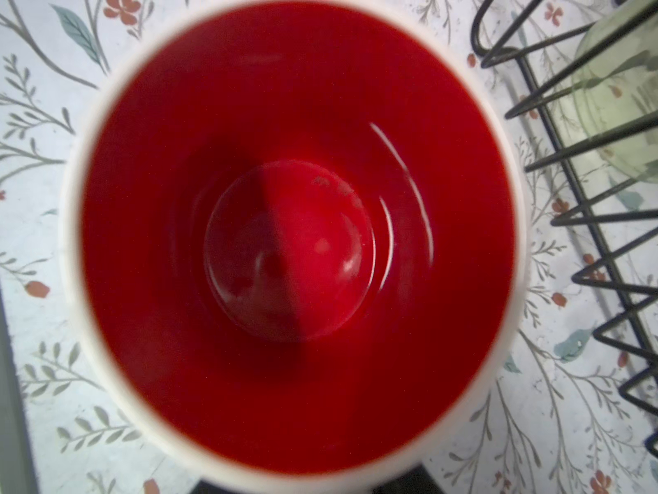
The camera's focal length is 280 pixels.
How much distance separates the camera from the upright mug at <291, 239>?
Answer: 4 inches
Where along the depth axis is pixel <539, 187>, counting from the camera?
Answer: 6 inches
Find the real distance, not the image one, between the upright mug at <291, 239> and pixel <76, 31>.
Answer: 5 inches
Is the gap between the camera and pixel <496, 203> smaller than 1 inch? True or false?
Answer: False
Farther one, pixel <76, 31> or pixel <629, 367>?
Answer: Pixel <629, 367>
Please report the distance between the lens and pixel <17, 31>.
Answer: 4 inches
